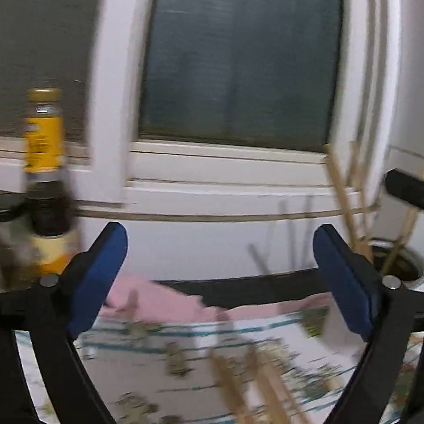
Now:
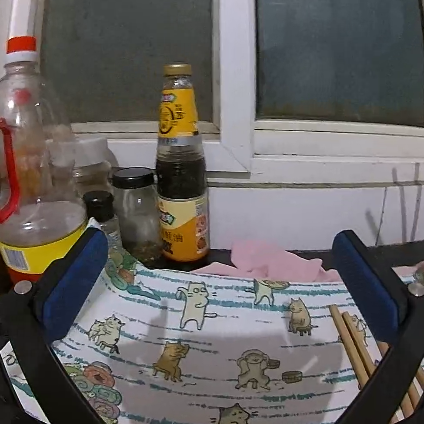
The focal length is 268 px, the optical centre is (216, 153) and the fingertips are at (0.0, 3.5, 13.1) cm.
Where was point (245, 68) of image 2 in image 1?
[120, 90]
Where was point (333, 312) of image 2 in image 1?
[210, 355]
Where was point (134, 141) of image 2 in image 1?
[9, 164]
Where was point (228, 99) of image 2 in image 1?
[101, 121]
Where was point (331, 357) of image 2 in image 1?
[208, 402]
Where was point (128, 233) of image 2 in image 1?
[7, 260]
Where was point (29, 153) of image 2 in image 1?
out of view
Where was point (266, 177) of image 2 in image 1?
[140, 208]
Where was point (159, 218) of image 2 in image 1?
[32, 251]
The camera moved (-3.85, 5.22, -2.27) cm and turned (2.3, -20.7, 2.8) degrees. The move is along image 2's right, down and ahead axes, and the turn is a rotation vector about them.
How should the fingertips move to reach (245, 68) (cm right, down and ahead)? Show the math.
Match in image 1: (120, 90)
Lens distortion: small
With the camera's turn undone = (120, 90) rotated by (-2.3, 20.7, -2.8) degrees = (218, 107)
Disparity in y = 107 - 68 = 39 px
Pixels from centre = 107 - 153 = -46 px
Depth = (focal length · move down - pixels from centre · move ahead) / disparity = (268 · 5.22 - (-46) · (-2.27)) / 39 = (1398.96 - 104.42) / 39 = 1294.54 / 39 = 33.2 cm
Right of the camera ≈ 3.7 cm
Down from the camera ≈ -10.9 cm
Offset = (right, down, depth) - fingertips = (3.7, -10.9, 33.2) - (0.0, 3.5, 13.1) = (3.7, -14.4, 20.1) cm
Between the fingers? no
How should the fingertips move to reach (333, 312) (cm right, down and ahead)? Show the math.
Match in image 1: (210, 355)
Lens distortion: too large to triangulate
Estimated depth ≈ 21.6 cm
Right of the camera ≈ 11.8 cm
Down from the camera ≈ 16.1 cm
Offset = (right, down, depth) - fingertips = (11.8, 16.1, 21.6) - (0.0, 3.5, 13.1) = (11.8, 12.6, 8.5) cm
Between the fingers? no
